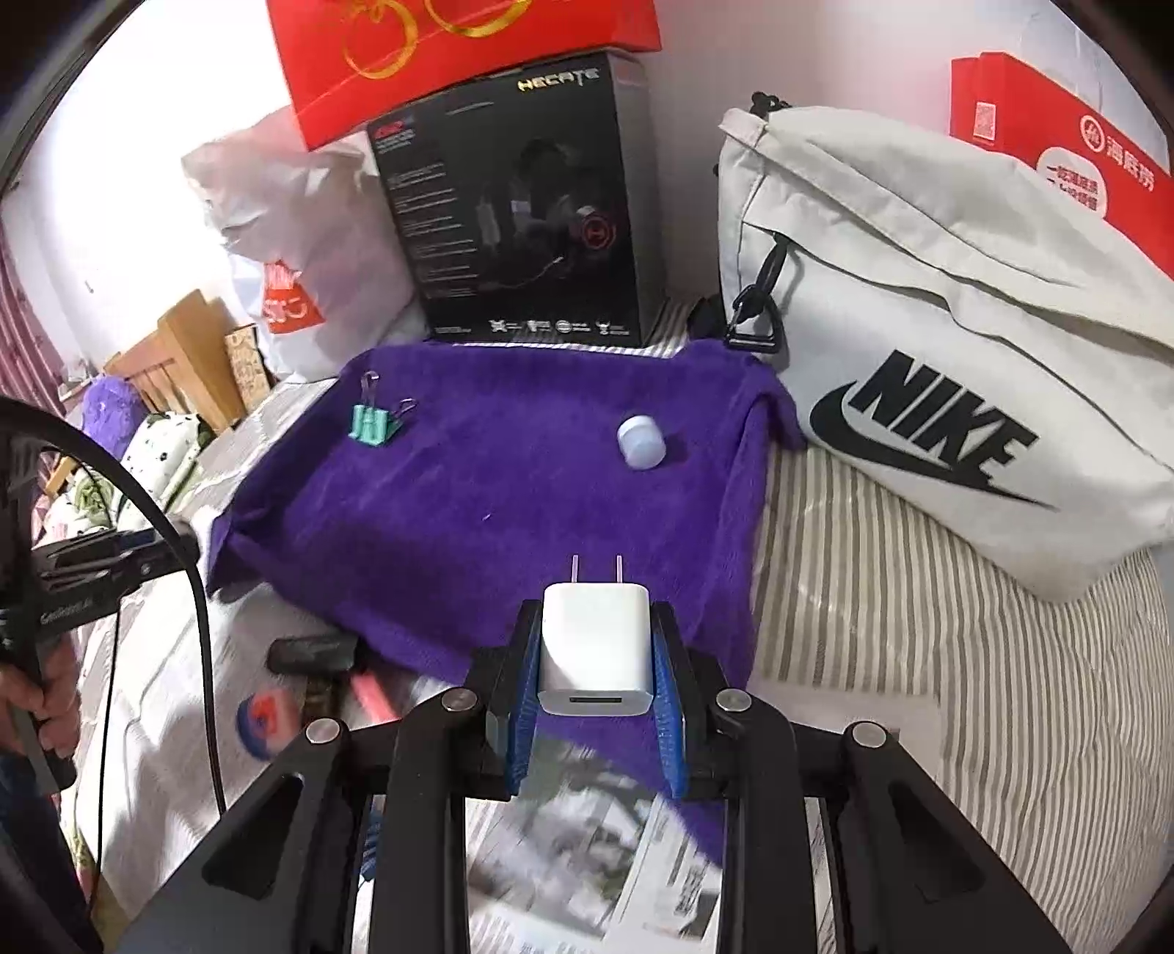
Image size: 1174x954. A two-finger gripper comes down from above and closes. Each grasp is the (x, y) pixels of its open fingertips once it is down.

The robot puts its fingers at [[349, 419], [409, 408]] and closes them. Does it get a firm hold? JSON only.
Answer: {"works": true}

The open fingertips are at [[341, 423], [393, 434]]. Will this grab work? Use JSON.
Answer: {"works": false, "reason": "slips"}

